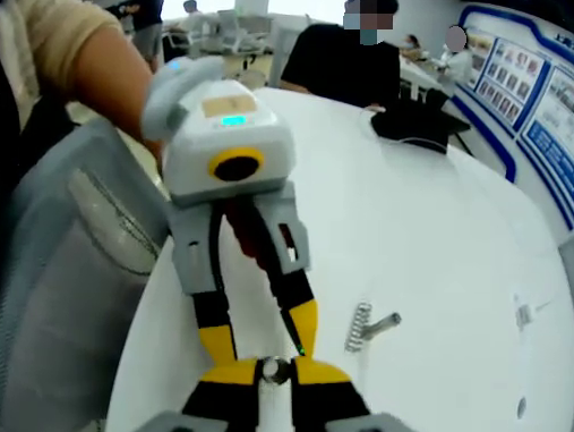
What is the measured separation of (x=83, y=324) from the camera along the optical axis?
163mm

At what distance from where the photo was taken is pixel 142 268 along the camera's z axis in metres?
0.29

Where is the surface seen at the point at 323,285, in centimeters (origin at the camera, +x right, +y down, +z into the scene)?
(4.0, 7.4, 24.8)

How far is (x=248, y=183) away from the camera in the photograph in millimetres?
142

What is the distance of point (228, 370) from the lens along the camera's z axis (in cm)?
7.8

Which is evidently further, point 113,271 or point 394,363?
point 113,271

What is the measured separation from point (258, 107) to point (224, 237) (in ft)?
0.62

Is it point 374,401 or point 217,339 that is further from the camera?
point 374,401

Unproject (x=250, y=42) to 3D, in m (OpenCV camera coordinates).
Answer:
(-0.339, -1.802, 1.962)

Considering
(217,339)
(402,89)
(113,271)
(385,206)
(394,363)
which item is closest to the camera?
(217,339)

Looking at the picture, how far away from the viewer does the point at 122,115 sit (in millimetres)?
190

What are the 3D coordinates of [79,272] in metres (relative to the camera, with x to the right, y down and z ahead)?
(-0.217, 0.051, 0.175)

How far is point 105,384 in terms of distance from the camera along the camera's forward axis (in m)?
0.17

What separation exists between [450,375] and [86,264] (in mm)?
442

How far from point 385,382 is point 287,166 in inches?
8.88

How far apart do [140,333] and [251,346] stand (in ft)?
0.38

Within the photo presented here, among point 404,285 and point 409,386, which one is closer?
point 409,386

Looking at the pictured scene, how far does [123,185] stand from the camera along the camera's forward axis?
21.4 centimetres

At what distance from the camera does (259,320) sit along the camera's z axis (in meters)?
0.21

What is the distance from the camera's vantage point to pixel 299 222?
0.17 m

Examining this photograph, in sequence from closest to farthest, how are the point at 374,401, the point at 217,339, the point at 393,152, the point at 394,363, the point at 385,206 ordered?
the point at 217,339, the point at 374,401, the point at 394,363, the point at 385,206, the point at 393,152

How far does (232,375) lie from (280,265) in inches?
3.33

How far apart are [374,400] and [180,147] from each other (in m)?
0.26
